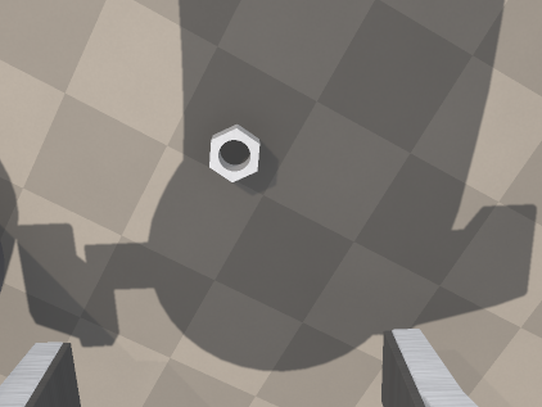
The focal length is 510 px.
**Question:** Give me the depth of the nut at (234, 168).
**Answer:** 13.9 cm.

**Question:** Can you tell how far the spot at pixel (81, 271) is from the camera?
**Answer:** 15.1 cm.

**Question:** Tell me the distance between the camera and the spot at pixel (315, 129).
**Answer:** 14.0 cm.

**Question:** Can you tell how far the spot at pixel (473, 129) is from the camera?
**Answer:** 14.2 cm.

